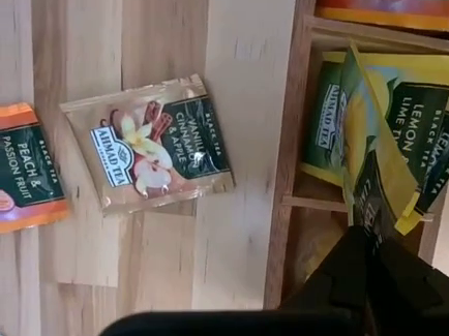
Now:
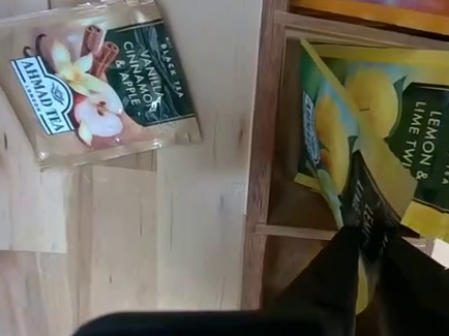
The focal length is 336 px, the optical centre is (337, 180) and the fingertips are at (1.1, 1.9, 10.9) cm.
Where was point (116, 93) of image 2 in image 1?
[168, 153]
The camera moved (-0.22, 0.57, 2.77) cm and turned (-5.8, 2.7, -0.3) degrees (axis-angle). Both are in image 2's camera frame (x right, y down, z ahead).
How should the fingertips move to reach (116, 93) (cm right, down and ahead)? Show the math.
Match in image 1: (168, 153)
Lens distortion: small
Corrected for the turn = (168, 153) rotated by (5.8, -2.7, 0.3) degrees = (145, 116)
Disparity in x = 145 - 116 = 29 px
Pixels from centre = 145 - 337 = -192 px
Depth = (focal length * move right - pixels from centre * move ahead) / disparity = (336 * (-0.22) - (-192) * 2.77) / 29 = (-73.92 - (-531.84)) / 29 = 457.92 / 29 = 15.8 cm
Right of the camera ~ -10.5 cm
Down from the camera ~ -4.2 cm
From the fingertips = (right, down, depth) - fingertips = (-10.5, -4.2, 15.8) - (1.1, 1.9, 10.9) = (-11.6, -6.1, 4.9) cm
If I closed now, would that point be between the fingertips? no
